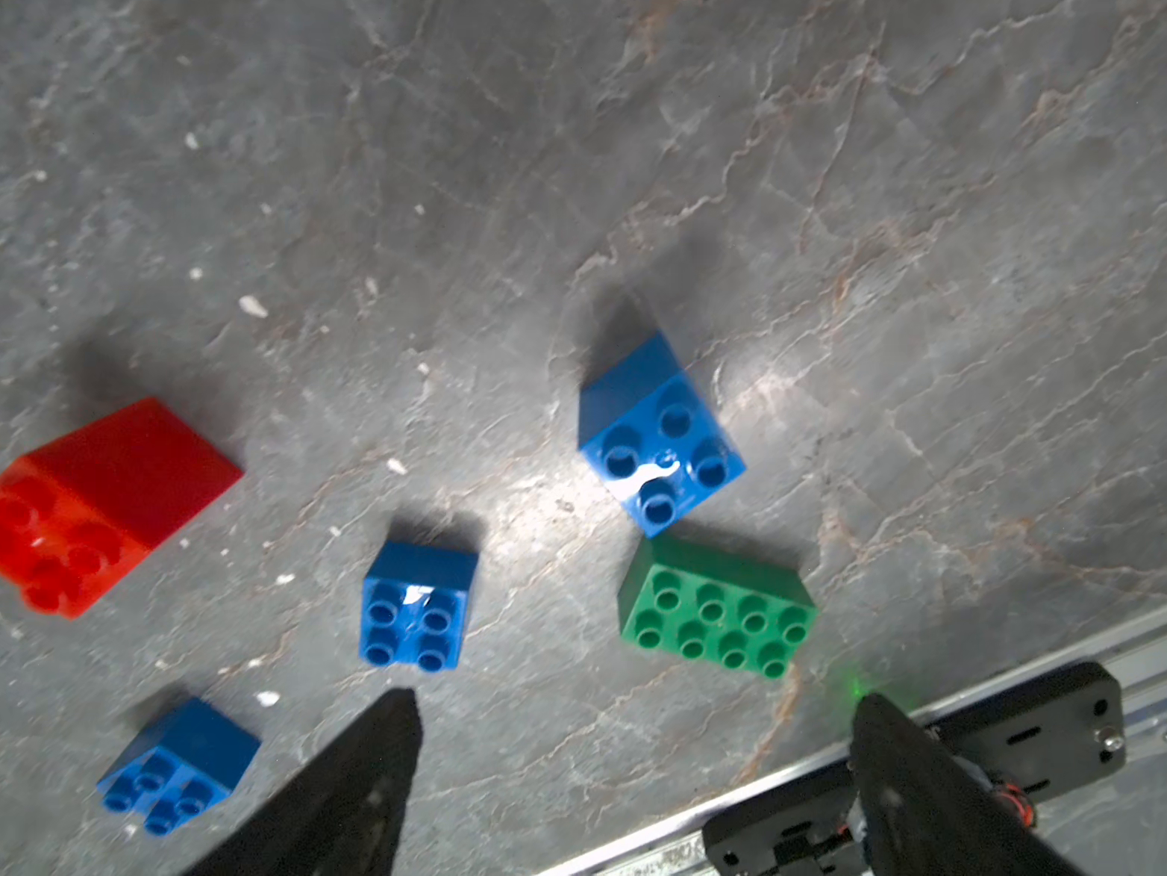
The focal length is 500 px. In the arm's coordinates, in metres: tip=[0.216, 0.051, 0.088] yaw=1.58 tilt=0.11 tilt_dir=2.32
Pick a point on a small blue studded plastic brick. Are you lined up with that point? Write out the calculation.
Small blue studded plastic brick: at (183, 762)
Where the gripper would land: (626, 487)
Offset right in the image: about -0.158 m
Offset up in the image: about -0.088 m
Image right, in the arm's axes = (cos(yaw), sin(yaw)) = (cos(1.58), sin(1.58)) = (-0.009, 1.000)
Image up, in the arm's axes = (-sin(yaw), cos(yaw)) = (-1.000, -0.009)
Move = offset right * image right + offset up * image up = -0.158 * (-0.009, 1.000) + (-0.088) * (-1.000, -0.009) = (0.089, -0.157) m
Goal = tip + move = (0.216, 0.051) + (0.089, -0.157) = (0.305, -0.106) m
Length of the move = sqrt(0.089^2 + (-0.157)^2) = 0.180 m
Lined up (within 0.02 m)? 0.180 >= 0.02, so no
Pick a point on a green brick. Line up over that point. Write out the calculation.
Green brick: at (705, 603)
Where the gripper would land: (626, 487)
Offset right in the image: about 0.026 m
Offset up in the image: about -0.030 m
Image right, in the arm's axes = (cos(yaw), sin(yaw)) = (cos(1.58), sin(1.58)) = (-0.009, 1.000)
Image up, in the arm's axes = (-sin(yaw), cos(yaw)) = (-1.000, -0.009)
Move = offset right * image right + offset up * image up = 0.026 * (-0.009, 1.000) + (-0.030) * (-1.000, -0.009) = (0.030, 0.026) m
Goal = tip + move = (0.216, 0.051) + (0.030, 0.026) = (0.246, 0.077) m
Length of the move = sqrt(0.030^2 + 0.026^2) = 0.040 m
Lined up already (within 0.02 m)? 0.040 >= 0.02, so no
